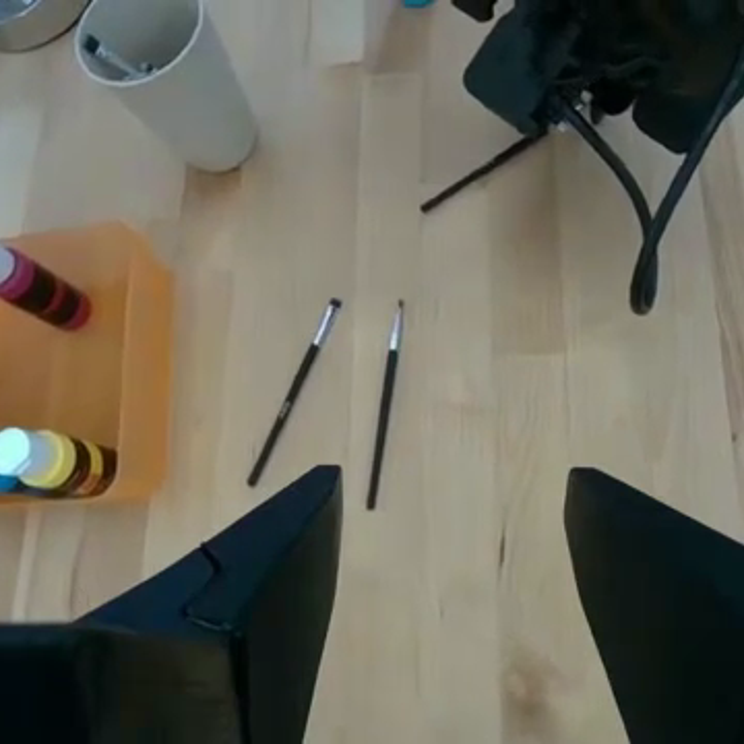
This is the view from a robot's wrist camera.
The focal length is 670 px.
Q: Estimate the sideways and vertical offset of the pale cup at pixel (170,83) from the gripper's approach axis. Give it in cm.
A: 14.5 cm left, 8.6 cm up
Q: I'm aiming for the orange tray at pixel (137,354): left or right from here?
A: left
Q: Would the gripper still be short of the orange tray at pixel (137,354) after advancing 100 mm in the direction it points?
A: yes
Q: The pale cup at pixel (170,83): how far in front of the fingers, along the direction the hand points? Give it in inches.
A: roughly 13.5 in
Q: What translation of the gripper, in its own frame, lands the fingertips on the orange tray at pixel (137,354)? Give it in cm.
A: 17.4 cm left, 7.6 cm down, 31.1 cm forward
